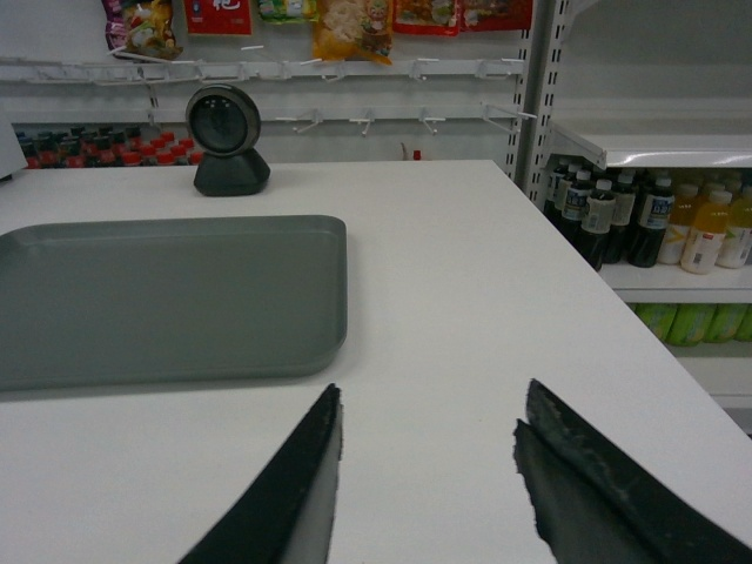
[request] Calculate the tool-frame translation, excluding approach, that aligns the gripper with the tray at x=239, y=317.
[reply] 5 inches to the left / 5 inches down
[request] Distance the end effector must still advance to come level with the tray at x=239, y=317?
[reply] 9 inches
